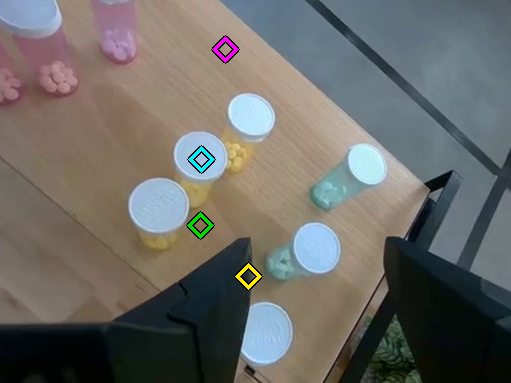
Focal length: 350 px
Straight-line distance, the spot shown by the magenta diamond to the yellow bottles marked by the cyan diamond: 14.3cm.
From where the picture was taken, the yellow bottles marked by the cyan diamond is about 17.4cm away.
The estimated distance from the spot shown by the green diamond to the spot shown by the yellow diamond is 13.4cm.
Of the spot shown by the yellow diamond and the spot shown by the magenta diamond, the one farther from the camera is the spot shown by the magenta diamond.
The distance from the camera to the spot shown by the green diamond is 22.6cm.
